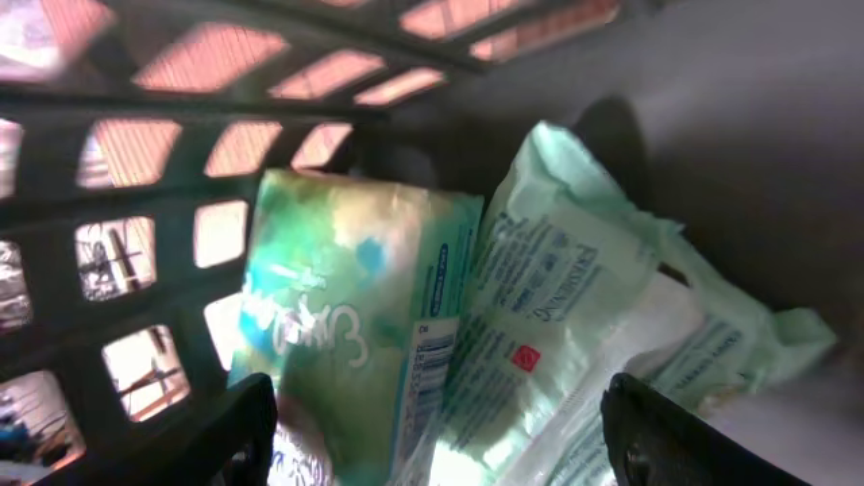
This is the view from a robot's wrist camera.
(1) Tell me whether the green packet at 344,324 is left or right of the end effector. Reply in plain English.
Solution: Relative to the end effector, the green packet at 344,324 falls on the left.
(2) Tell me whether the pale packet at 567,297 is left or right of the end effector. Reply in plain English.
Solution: Relative to the end effector, the pale packet at 567,297 falls on the right.
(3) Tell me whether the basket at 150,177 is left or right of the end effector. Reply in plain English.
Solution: Relative to the end effector, the basket at 150,177 falls on the left.
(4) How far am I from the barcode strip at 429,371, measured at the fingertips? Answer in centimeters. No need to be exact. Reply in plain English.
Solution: The separation between the fingertips and the barcode strip at 429,371 measures 1 centimeter.
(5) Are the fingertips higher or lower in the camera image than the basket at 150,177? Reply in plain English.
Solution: In the camera image, the fingertips appear lower than the basket at 150,177.
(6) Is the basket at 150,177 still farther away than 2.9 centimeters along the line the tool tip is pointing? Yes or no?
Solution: No
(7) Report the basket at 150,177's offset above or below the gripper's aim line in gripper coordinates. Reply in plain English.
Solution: The up/down offset of the basket at 150,177 from the tool axis, in the gripper's frame, is 4.6 centimeters up.
